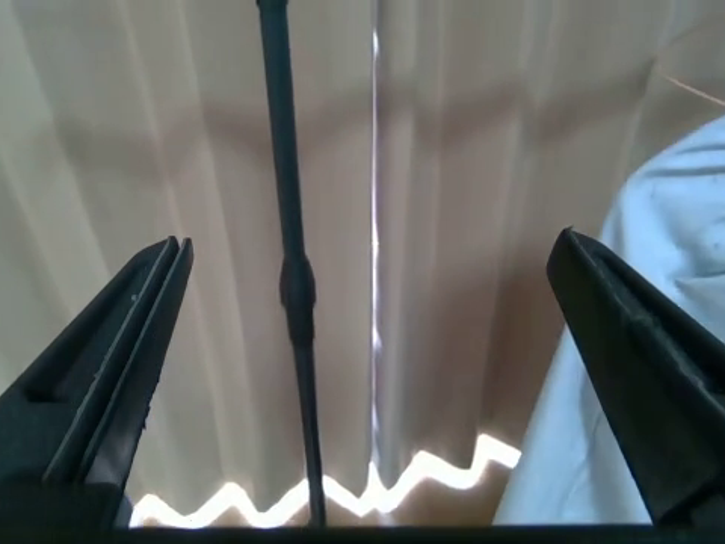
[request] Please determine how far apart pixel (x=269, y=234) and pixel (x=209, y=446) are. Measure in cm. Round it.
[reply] about 44 cm
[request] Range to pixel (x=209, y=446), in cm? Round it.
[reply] about 86 cm
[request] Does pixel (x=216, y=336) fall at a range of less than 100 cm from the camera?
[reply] yes
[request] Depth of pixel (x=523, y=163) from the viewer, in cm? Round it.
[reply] about 68 cm
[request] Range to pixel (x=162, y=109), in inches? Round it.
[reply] about 20 in
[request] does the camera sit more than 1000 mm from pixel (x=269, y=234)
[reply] no
